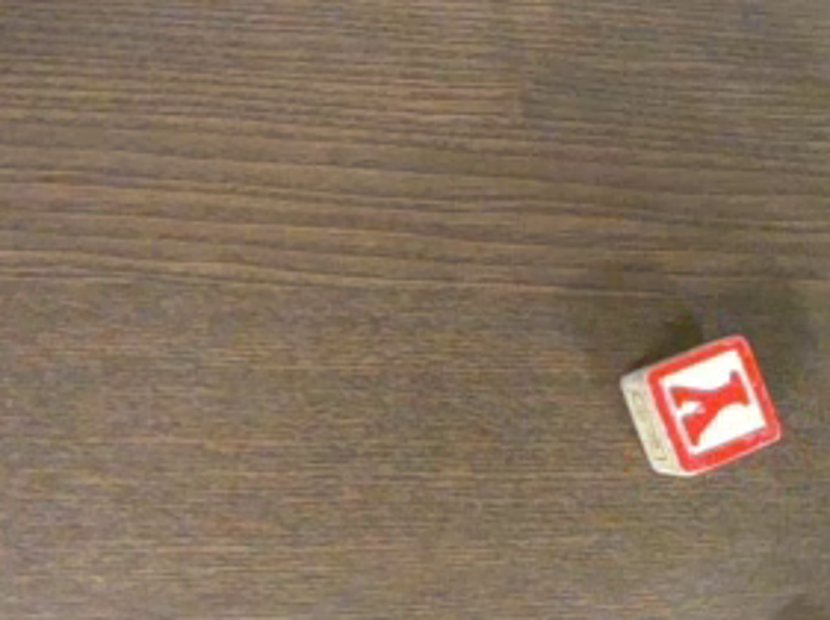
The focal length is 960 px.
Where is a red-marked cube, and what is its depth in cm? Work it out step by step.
Position in the image: (695, 397)
Endpoints: (680, 354), (722, 464)
Span in the image = √((722 - 680)² + (464 - 354)²) = 118 px
True span ≈ 3.1 cm
Distance = focal length · true span / span in the image = 960 · 3.1 / 118 = 25.2 cm
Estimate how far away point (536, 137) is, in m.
0.286
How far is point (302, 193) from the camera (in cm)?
27.7
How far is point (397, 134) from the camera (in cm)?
28.1
